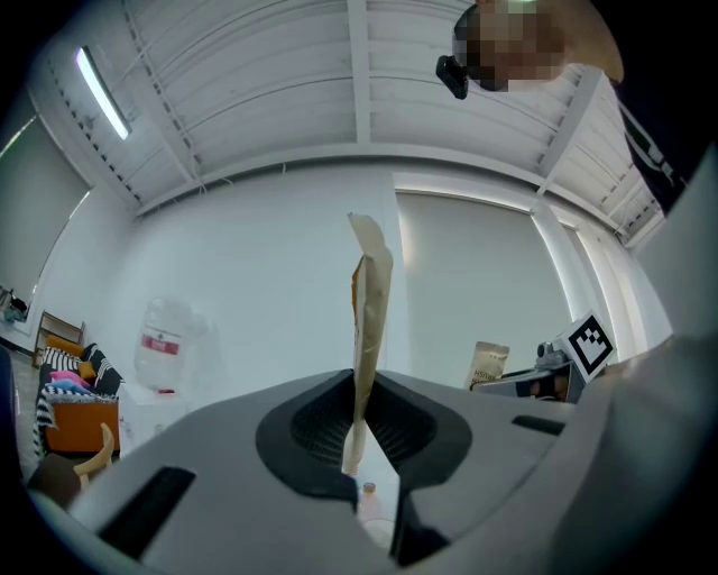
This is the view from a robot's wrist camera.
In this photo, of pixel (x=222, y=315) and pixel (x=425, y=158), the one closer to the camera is pixel (x=222, y=315).
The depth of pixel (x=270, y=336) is 0.73m.
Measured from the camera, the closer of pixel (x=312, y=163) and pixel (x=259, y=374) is pixel (x=259, y=374).
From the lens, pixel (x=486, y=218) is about 1.29m away.
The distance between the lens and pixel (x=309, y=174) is 1.35m.
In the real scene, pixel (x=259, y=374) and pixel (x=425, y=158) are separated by 2.19m, point to point.
